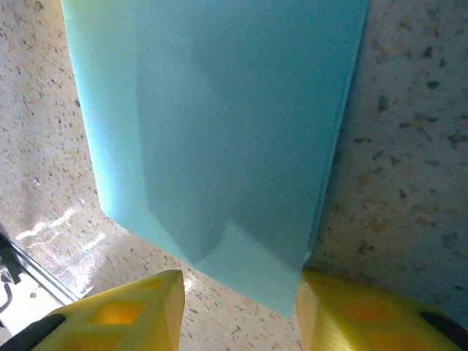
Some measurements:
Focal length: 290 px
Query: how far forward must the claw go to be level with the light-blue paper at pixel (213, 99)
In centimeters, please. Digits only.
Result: 1.5
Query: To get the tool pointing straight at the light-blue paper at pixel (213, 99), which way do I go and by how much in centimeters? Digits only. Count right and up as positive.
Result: (-0.7, 5.6)
